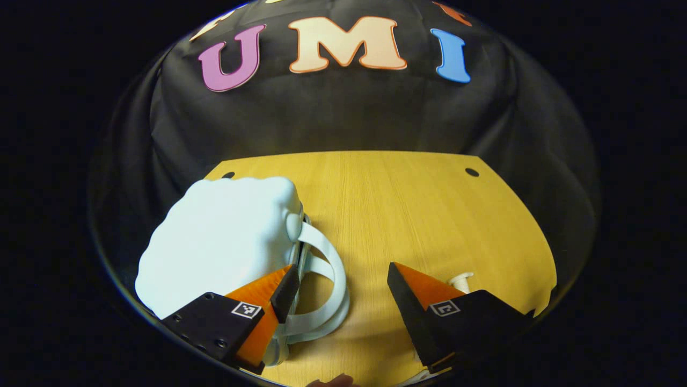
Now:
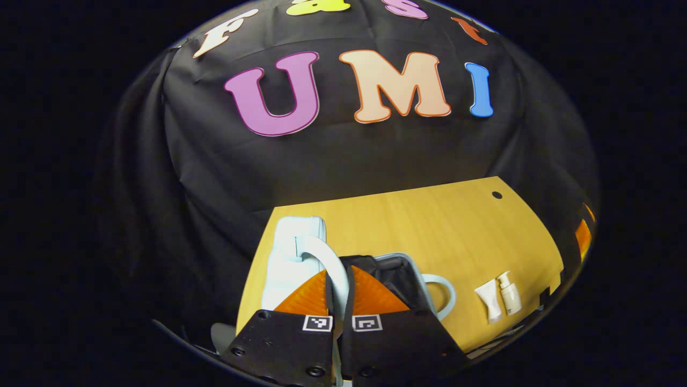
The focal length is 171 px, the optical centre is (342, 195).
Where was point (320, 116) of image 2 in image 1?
[259, 70]
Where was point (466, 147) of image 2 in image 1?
[434, 111]
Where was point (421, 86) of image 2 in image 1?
[368, 41]
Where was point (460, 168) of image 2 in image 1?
[427, 137]
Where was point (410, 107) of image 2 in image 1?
[353, 58]
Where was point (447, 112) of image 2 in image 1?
[402, 66]
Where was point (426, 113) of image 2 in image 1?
[372, 64]
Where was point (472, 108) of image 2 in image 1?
[439, 69]
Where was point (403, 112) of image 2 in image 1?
[344, 62]
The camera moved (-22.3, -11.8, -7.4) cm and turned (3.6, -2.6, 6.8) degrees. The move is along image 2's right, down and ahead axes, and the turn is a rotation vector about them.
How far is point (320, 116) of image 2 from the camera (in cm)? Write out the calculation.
In image 1: (259, 70)
Lens distortion: too large to triangulate
Estimated depth ≈ 47.1 cm
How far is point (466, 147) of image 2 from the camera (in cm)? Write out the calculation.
In image 1: (434, 111)
Lens distortion: too large to triangulate
Estimated depth ≈ 57.6 cm
